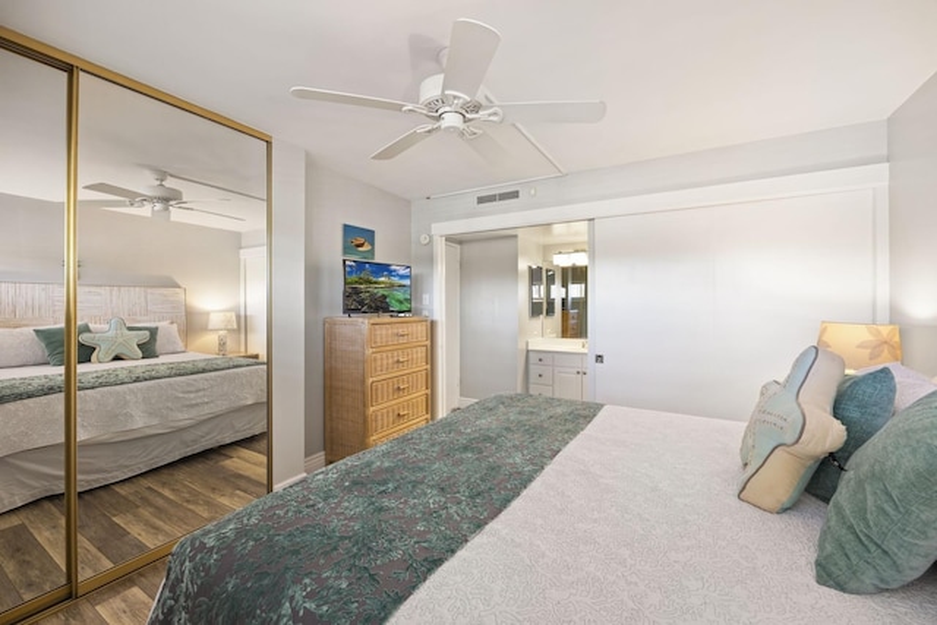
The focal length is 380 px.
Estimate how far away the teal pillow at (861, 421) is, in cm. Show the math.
Edges: (871, 370), (828, 501)
Physical size ≈ 38.9 cm
Apparent size = √((871 - 828)² + (501 - 370)²) = 138 px
Depth = focal length × physical size / apparent size = 380 × 38.9 / 138 = 107.1 cm
